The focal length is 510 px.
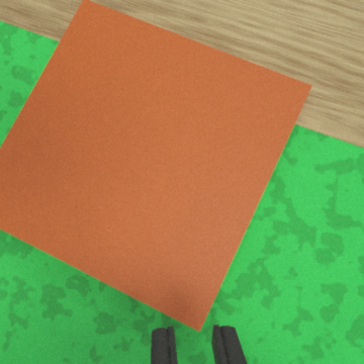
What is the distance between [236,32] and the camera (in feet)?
0.617

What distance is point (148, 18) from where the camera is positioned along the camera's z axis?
0.191 m

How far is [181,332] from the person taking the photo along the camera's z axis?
6.46 inches

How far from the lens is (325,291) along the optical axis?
165mm

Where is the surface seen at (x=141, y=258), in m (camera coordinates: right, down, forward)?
(-0.013, 0.025, 0.165)

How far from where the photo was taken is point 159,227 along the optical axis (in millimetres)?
167

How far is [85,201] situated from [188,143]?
0.131ft

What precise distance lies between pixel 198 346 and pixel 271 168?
62mm

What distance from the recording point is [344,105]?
0.587 ft

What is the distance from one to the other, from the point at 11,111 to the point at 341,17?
124 mm

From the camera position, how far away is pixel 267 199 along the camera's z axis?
0.173 meters

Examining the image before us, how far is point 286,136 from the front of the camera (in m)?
0.172

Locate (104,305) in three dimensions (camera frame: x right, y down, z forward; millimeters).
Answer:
(-26, 41, 167)

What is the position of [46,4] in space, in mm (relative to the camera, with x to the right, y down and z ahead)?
(-53, -69, 196)

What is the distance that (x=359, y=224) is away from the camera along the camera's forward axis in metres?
0.169
